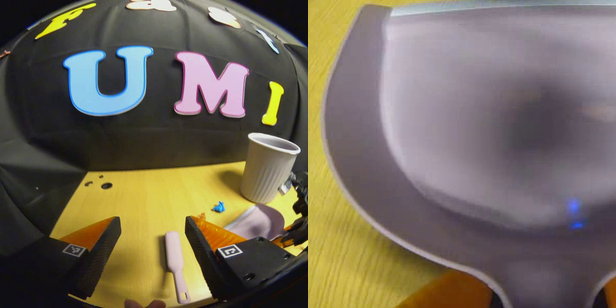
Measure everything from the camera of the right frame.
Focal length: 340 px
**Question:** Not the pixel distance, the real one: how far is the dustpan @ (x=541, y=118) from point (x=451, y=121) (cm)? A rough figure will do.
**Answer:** 4 cm.

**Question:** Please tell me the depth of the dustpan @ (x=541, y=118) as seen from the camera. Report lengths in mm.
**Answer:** 156 mm.

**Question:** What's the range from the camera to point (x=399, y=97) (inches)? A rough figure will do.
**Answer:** 7 in.

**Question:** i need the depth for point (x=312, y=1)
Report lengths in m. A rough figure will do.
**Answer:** 0.24 m.

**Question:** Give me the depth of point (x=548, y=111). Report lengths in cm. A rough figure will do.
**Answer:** 16 cm.

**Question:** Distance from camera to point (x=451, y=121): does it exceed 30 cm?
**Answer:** No.

